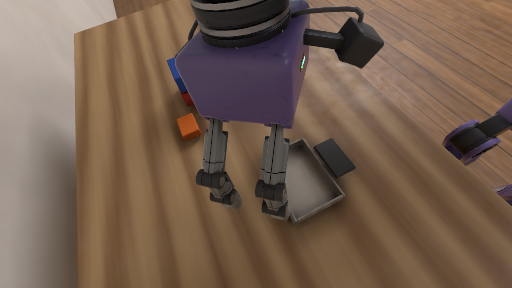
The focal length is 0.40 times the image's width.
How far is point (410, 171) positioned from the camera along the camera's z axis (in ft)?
0.941

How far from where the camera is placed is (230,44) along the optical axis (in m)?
0.133

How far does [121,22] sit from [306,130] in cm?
57.4

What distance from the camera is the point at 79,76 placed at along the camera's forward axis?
0.471 m

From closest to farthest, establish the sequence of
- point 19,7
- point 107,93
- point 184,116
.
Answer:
point 184,116
point 107,93
point 19,7

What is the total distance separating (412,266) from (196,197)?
266mm

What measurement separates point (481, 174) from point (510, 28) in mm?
1294

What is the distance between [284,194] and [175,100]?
1.019 feet

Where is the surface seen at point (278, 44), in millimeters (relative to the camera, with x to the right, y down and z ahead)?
(13, -59, 129)

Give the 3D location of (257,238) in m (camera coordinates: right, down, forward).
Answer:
(0.002, 0.115, 0.265)

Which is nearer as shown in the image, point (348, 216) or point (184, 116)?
point (348, 216)

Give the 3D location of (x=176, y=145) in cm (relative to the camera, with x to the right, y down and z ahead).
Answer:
(-12.8, 0.2, 34.9)

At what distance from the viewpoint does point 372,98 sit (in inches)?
13.97

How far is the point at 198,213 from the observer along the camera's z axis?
0.289 meters

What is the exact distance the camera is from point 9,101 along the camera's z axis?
0.537 metres

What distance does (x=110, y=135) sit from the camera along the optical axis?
375mm

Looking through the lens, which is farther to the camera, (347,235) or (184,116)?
(184,116)

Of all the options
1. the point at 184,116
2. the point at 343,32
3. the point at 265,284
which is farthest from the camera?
the point at 184,116

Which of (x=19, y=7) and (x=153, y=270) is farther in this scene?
(x=19, y=7)

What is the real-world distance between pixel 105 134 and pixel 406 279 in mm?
473

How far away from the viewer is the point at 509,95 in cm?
126.0

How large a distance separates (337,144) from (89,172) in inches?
14.84

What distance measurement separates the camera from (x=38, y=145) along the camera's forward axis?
561mm
